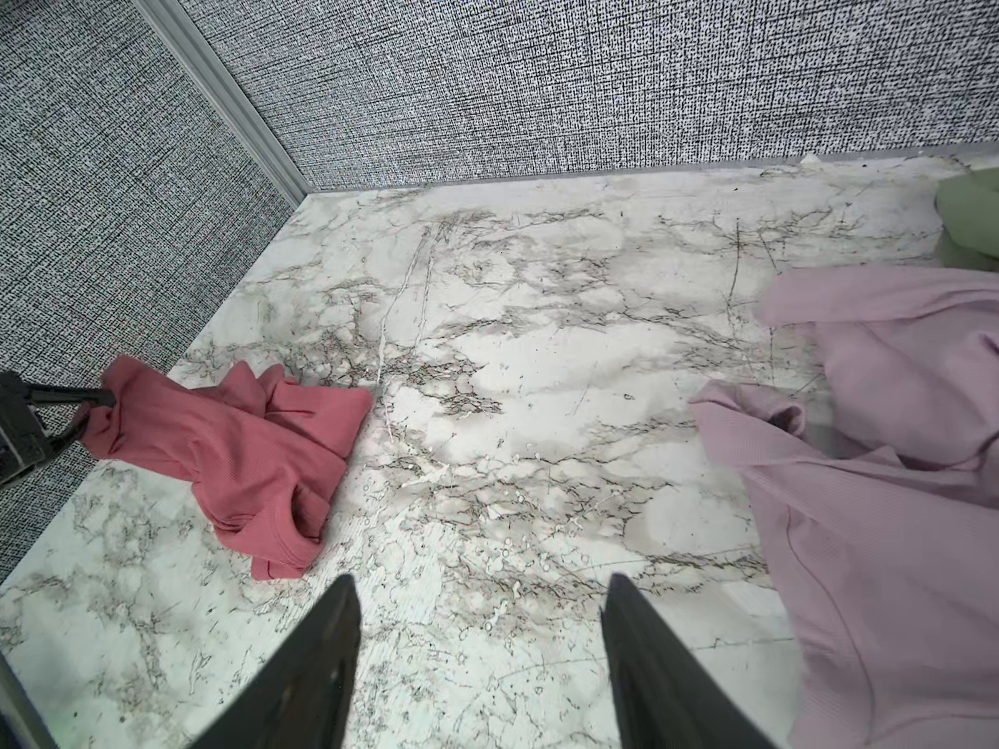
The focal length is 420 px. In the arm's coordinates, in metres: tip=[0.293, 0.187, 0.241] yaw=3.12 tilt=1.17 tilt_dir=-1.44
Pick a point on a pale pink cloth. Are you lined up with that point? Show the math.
Pale pink cloth: pixel (908, 485)
Where the gripper would land if lowered vertically: (607, 675)
Offset right in the image ≈ 0.168 m
Offset up in the image ≈ 0.063 m
Image right, in the arm's axes = (cos(yaw), sin(yaw)) = (cos(3.12), sin(3.12)) = (-1.000, 0.022)
Image up, in the arm's axes = (-sin(yaw), cos(yaw)) = (-0.022, -1.000)
Move = offset right × image right + offset up × image up = 0.168 × (-1.000, 0.022) + 0.063 × (-0.022, -1.000) = (-0.169, -0.059) m
Goal = tip + move = (0.293, 0.187) + (-0.169, -0.059) = (0.124, 0.128) m
Distance to move = √((-0.169)² + (-0.059)²) = 0.179 m
Lined up (within 0.02 m)? 0.179 ≥ 0.02, so no
